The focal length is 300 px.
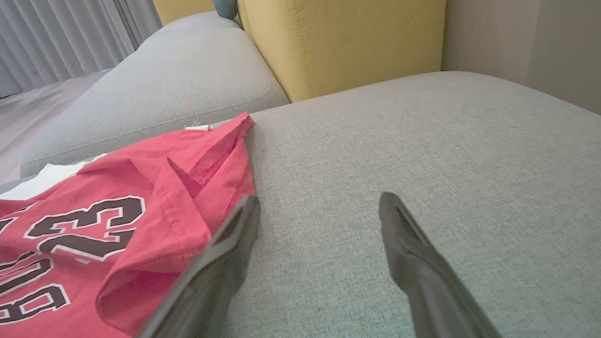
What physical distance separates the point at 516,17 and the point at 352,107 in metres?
0.30

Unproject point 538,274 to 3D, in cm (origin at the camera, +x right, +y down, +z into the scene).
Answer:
(13.6, 6.0, 15.7)

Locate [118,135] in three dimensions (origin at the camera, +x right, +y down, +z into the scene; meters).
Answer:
(-0.348, -0.063, 0.581)

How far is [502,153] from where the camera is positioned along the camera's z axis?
9.63 inches

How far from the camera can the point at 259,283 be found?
18.1 centimetres

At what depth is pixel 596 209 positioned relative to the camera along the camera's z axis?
18.2cm

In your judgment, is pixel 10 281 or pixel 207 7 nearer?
pixel 10 281

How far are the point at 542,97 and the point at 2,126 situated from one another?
3.13 m

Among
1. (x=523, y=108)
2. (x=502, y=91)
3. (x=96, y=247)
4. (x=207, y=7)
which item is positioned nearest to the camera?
(x=96, y=247)

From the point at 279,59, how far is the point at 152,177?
1.573ft

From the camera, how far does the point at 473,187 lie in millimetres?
216

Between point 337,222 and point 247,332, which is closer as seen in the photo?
point 247,332

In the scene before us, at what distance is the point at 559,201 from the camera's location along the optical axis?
19.3 cm

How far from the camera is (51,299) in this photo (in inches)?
7.73

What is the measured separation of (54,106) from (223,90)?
8.310ft

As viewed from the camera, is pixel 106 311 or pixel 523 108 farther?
pixel 523 108

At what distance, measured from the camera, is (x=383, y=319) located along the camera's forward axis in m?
0.15

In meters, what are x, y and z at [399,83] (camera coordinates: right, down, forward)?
(0.149, -0.129, 0.443)

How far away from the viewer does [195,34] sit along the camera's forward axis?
4.474 feet

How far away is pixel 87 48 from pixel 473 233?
13.380 ft

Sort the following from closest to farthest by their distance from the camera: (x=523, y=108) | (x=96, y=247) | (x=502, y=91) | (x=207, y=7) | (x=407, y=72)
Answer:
1. (x=96, y=247)
2. (x=523, y=108)
3. (x=502, y=91)
4. (x=407, y=72)
5. (x=207, y=7)

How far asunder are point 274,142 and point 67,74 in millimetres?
4021

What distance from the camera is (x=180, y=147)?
32.2 cm
